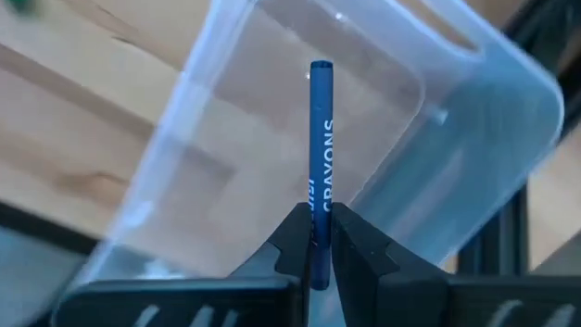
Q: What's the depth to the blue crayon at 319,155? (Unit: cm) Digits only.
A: 9
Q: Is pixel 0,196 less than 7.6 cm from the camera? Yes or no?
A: No
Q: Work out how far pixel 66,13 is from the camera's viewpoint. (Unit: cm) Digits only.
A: 15
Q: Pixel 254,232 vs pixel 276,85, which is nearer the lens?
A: pixel 276,85
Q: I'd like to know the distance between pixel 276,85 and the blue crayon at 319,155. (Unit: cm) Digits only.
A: 10
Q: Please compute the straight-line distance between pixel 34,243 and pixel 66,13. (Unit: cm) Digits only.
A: 15
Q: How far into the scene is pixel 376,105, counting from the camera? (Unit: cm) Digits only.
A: 19
